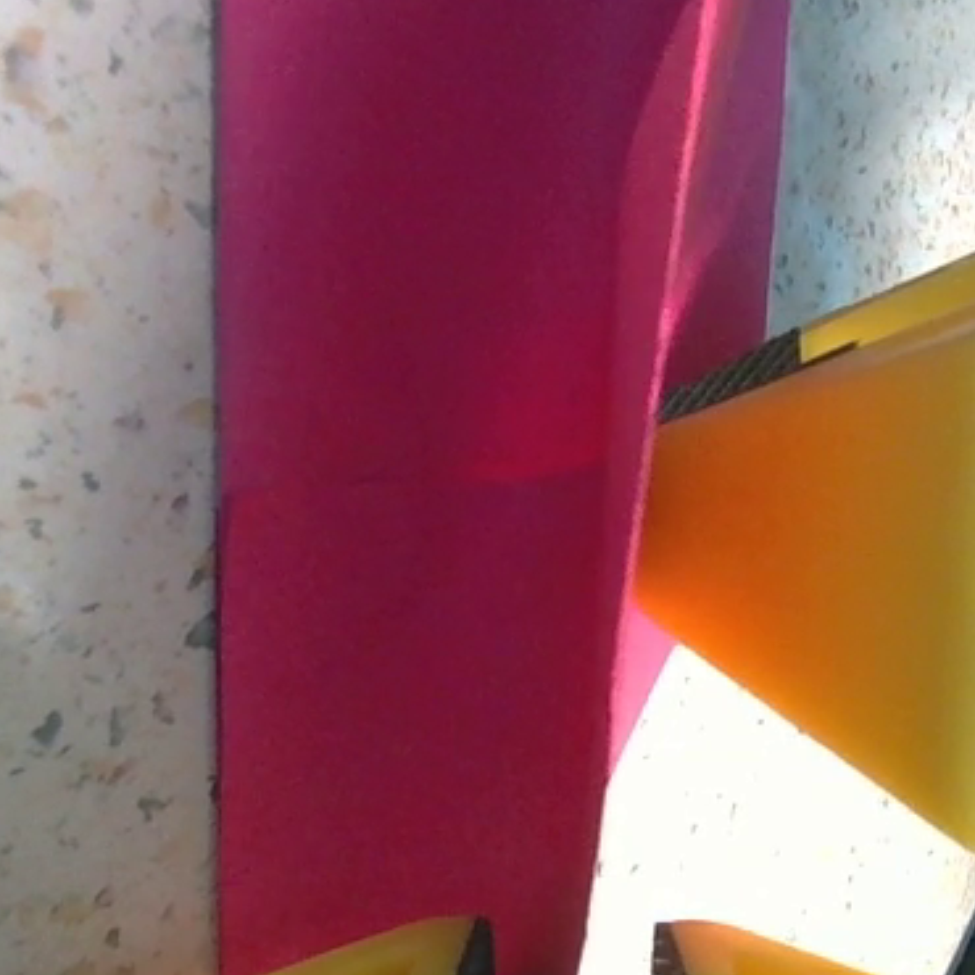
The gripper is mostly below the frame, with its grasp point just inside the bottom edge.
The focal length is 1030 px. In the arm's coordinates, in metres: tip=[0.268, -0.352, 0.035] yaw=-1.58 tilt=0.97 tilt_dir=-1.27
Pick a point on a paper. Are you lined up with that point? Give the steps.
Paper: at (401, 488)
Spot straight below the gripper: (561, 963)
Gap right in the image ≈ -0.001 m
Gap up in the image ≈ 0.043 m
Image right, in the arm's axes = (cos(yaw), sin(yaw)) = (cos(-1.58), sin(-1.58)) = (-0.009, -1.000)
Image up, in the arm's axes = (-sin(yaw), cos(yaw)) = (1.000, -0.009)
Move = gap right × image right + gap up × image up = -0.001 × (-0.009, -1.000) + 0.043 × (1.000, -0.009) = (0.043, 0.001) m
Goal = tip + move = (0.268, -0.352) + (0.043, 0.001) = (0.311, -0.351) m
Length of the move = √(0.043² + 0.001²) = 0.043 m
Lined up (within 0.02 m)? 0.043 ≥ 0.02, so no
